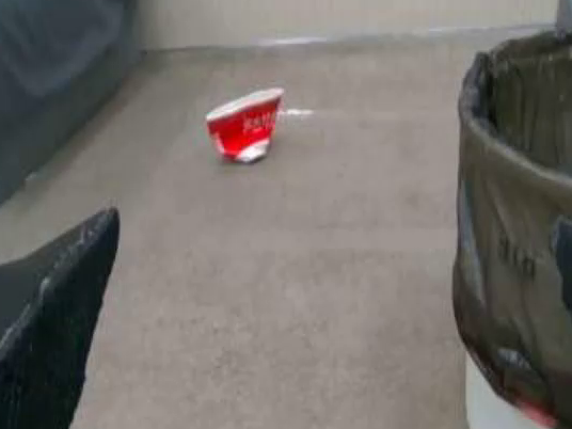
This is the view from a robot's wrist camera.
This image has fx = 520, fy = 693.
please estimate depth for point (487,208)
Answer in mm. That's 409 mm.
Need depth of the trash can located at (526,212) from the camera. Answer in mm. I'd say 370 mm.
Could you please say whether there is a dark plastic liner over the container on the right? Yes, there is.
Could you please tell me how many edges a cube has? A cube has twelve edges.
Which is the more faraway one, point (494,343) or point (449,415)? That's point (449,415).
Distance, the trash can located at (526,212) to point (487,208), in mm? The distance is about 41 mm.
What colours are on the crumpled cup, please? Red and white.
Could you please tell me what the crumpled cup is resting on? The crumpled cup is resting on the grey floor.
